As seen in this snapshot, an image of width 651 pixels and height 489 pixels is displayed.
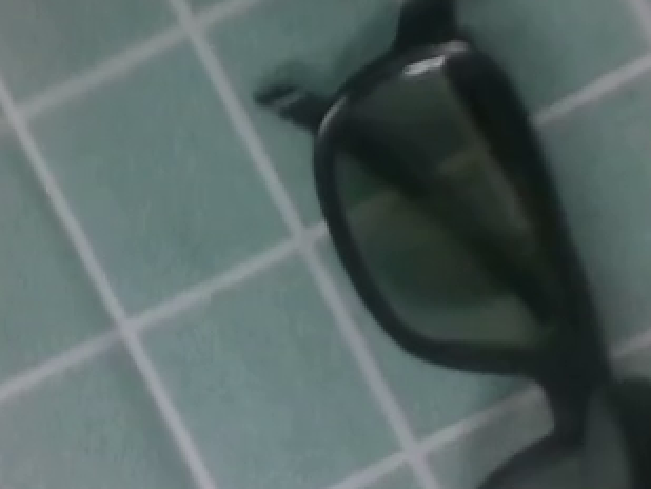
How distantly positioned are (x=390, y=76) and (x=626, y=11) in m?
0.055

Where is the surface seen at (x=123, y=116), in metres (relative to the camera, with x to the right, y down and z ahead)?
(-0.044, -0.028, 0.276)

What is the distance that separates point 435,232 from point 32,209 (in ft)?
0.286

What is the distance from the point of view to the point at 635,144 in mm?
277

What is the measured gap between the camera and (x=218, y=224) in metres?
0.276

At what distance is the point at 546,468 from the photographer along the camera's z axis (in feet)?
0.869

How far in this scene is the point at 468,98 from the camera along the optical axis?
0.265 meters

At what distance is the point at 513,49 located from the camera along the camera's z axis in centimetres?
27.6

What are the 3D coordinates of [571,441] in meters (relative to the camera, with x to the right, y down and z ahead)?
(0.050, 0.040, 0.265)

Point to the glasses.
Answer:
[458, 220]

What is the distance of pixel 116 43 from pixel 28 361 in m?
0.072

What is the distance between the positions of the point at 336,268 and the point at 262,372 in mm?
27

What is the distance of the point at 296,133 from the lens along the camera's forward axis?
27.5cm

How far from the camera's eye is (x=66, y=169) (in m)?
0.276

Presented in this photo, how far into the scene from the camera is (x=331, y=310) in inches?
10.85
